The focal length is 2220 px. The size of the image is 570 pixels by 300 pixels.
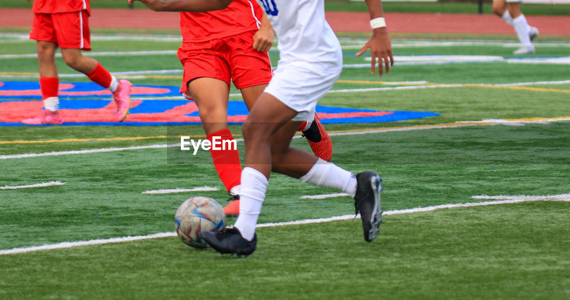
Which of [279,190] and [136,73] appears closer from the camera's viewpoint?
[279,190]

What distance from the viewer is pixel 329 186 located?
432 inches

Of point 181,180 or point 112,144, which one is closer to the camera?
point 181,180

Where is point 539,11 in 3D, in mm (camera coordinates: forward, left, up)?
(58148, -6657, 3609)

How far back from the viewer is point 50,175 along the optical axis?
14.2m

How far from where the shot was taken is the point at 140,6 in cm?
7065

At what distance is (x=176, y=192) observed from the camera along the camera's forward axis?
42.6 feet

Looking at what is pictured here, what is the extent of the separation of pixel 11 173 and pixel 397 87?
11.7m

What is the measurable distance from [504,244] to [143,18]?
52886 mm

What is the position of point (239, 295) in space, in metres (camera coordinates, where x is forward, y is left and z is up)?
(8.45, 0.17, -0.55)

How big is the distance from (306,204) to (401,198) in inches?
24.0

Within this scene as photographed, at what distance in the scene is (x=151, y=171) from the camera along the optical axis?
47.5 feet

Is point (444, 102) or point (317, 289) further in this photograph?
point (444, 102)

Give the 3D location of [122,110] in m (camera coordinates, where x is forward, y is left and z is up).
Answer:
(19.51, 1.42, 0.35)

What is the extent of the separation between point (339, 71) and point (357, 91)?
14742 mm

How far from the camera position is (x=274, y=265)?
942 cm

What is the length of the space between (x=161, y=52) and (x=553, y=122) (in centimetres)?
1965

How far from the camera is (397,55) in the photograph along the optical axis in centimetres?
3607

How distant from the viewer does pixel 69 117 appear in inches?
788

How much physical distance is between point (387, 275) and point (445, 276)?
0.24 m

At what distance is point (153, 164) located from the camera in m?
15.0

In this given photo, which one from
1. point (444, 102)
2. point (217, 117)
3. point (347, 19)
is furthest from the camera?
point (347, 19)

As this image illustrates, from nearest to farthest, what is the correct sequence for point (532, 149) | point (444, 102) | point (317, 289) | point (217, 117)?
1. point (317, 289)
2. point (217, 117)
3. point (532, 149)
4. point (444, 102)
